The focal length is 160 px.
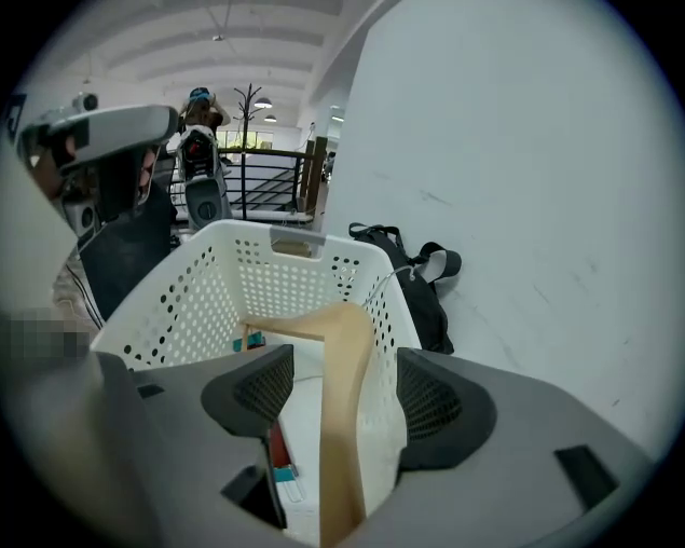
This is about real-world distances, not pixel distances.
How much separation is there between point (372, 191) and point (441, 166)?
1.149 ft

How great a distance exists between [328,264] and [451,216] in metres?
0.32

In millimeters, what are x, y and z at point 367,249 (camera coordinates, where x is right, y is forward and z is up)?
(35, 229, 34)

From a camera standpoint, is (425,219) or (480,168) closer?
(480,168)

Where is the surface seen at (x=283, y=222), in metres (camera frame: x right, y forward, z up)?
(-0.997, 2.591, 0.858)

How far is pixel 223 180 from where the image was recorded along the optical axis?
1.18 m

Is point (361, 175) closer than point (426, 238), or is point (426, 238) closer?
point (426, 238)

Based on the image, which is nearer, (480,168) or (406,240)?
(480,168)

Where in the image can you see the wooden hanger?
(340,452)

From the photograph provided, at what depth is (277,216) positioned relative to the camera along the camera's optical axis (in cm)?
254.2

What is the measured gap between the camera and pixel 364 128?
0.69m

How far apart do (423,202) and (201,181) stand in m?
1.63

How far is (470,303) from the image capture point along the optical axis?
0.29 metres

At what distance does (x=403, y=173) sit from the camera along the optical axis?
468mm

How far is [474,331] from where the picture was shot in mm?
279

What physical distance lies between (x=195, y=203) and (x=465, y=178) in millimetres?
1800

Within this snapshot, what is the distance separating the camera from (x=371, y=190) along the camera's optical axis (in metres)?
0.66

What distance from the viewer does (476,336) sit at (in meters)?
0.27
